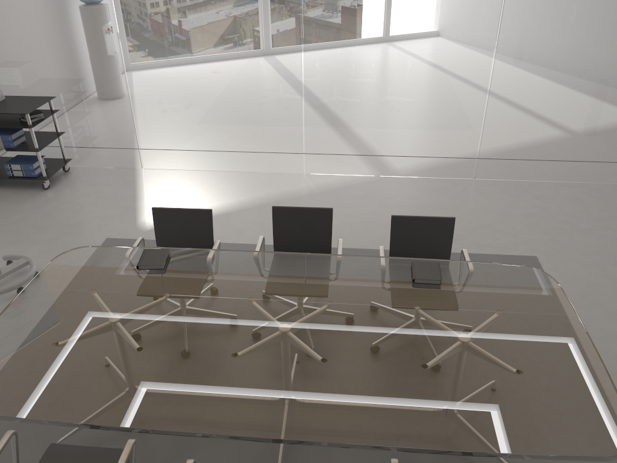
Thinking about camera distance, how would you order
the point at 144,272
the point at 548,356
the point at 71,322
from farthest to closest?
1. the point at 144,272
2. the point at 71,322
3. the point at 548,356

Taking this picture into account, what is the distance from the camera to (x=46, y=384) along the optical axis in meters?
2.41

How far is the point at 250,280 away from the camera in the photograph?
308 cm

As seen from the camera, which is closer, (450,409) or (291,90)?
(450,409)

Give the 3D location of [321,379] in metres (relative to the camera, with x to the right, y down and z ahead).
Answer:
(0.06, 0.67, 2.43)

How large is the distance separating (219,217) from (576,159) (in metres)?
3.78

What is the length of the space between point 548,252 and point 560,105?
1701mm

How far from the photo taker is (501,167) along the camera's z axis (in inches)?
227

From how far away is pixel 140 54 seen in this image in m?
5.50

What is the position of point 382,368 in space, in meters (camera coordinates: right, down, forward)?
(0.35, 0.63, 2.48)

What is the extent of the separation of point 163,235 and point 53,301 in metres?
0.97

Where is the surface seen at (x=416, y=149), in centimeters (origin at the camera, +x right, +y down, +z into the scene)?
(116, -88, 576)

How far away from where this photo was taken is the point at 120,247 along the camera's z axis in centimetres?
340

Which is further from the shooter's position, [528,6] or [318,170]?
[318,170]

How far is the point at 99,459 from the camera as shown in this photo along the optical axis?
2.42 m

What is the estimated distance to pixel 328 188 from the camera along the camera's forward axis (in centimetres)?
570

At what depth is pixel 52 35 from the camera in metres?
5.48

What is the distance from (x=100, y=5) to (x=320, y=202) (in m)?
2.92

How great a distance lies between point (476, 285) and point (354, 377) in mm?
1008

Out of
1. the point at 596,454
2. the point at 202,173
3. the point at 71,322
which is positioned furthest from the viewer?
the point at 202,173

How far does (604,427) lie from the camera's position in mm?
2193

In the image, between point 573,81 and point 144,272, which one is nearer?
point 144,272

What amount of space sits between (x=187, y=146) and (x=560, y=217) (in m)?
3.96
